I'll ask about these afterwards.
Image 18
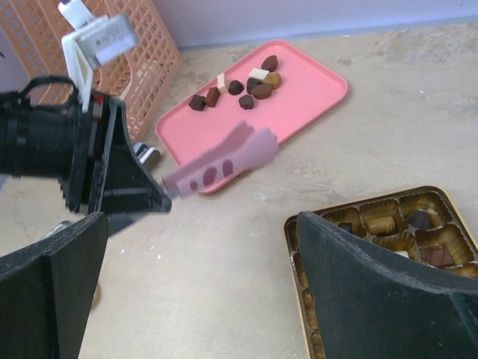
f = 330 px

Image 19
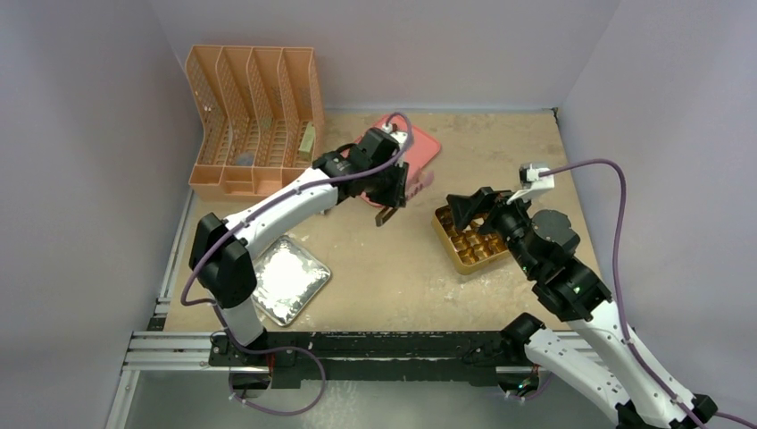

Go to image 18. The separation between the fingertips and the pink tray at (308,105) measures 44.7 centimeters.
